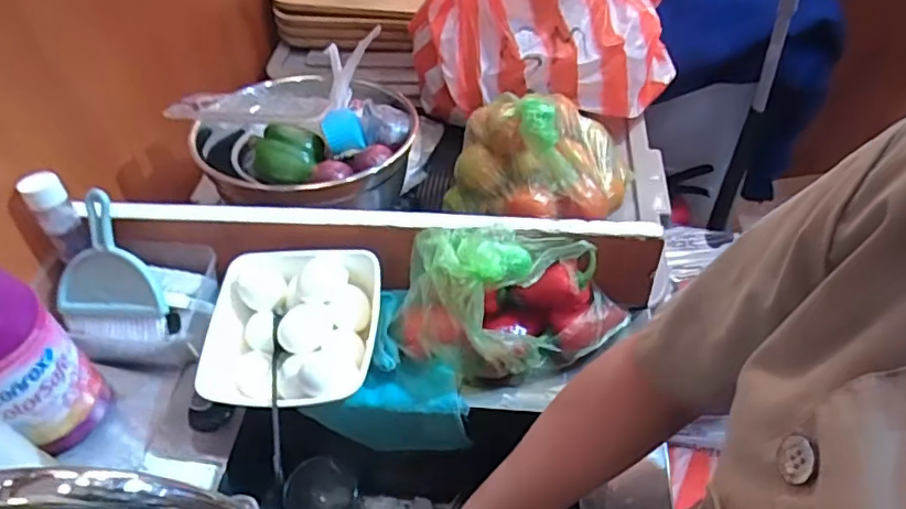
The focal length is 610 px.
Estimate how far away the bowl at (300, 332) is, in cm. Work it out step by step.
Endpoints: (207, 330), (377, 330)
Real span ≈ 15.3 cm
Span in the image = 377 - 207 = 170 px
Distance from the camera = focal length × real span / span in the image = 610 × 15.3 / 170 = 54.9 cm
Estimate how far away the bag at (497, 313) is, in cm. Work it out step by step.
Endpoints: (394, 319), (629, 319)
Real span ≈ 21.2 cm
Span in the image = 629 - 394 = 235 px
Distance from the camera = focal length × real span / span in the image = 610 × 21.2 / 235 = 55.0 cm
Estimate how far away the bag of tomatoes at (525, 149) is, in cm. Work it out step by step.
Endpoints: (453, 170), (629, 171)
Real span ≈ 19.9 cm
Span in the image = √((629 - 453)² + (171 - 170)²) = 176 px
Distance from the camera = focal length × real span / span in the image = 610 × 19.9 / 176 = 69.0 cm
